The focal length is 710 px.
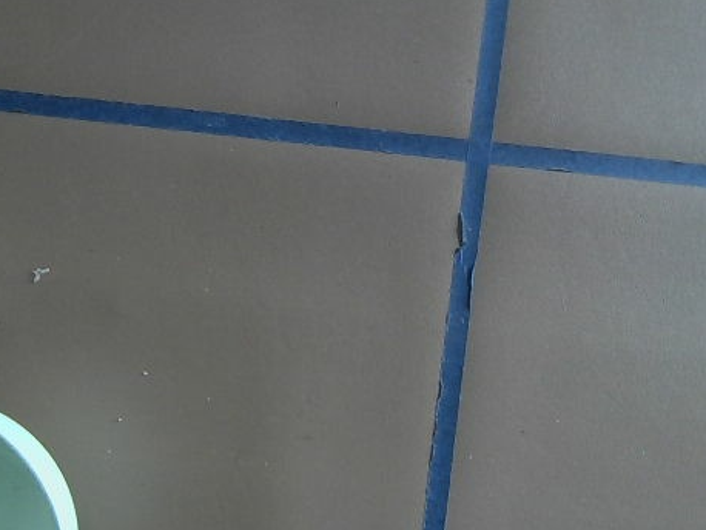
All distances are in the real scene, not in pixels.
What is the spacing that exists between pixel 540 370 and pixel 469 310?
0.042m

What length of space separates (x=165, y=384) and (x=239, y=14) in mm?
170

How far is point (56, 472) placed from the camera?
30.0 centimetres

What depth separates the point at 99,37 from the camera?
320mm

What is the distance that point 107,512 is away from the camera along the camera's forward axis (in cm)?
32.1

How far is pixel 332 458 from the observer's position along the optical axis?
1.057 ft

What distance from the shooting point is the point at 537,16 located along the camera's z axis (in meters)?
0.324

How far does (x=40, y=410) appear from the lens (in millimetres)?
320

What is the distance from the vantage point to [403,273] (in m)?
0.323

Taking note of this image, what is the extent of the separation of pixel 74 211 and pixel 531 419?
0.227m

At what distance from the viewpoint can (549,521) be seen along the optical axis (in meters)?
0.324

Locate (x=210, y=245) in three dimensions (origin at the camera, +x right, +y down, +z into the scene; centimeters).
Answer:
(-6.5, -0.9, 32.1)

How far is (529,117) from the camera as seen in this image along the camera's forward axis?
1.063ft

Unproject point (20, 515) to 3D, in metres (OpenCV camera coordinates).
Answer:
(-0.147, 0.111, 0.309)

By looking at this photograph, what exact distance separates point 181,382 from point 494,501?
0.499ft

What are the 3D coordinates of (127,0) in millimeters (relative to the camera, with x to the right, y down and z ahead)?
(-101, -119, 320)

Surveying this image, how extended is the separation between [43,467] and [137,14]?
20.1 centimetres
